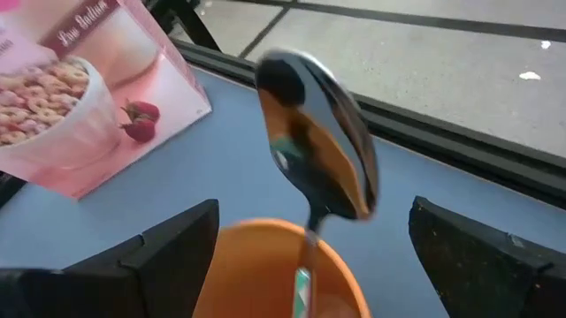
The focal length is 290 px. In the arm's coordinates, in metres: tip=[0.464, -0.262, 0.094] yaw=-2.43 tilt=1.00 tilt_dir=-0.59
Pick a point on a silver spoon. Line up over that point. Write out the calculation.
Silver spoon: at (319, 132)
Where the gripper would land: (311, 208)
Offset right in the picture ≈ 0.016 m
Offset up in the picture ≈ -0.002 m
Picture right, in the arm's axes = (cos(yaw), sin(yaw)) = (cos(-2.43), sin(-2.43)) = (-0.757, -0.653)
Picture up, in the arm's axes = (-sin(yaw), cos(yaw)) = (0.653, -0.757)
Move = offset right × picture right + offset up × picture up = 0.016 × (-0.757, -0.653) + (-0.002) × (0.653, -0.757) = (-0.013, -0.009) m
New position = tip + move = (0.464, -0.262) + (-0.013, -0.009) = (0.451, -0.271) m
Length of the move = √((-0.013)² + (-0.009)²) = 0.016 m
Already lined up (within 0.02 m)? 0.016 < 0.02, so yes
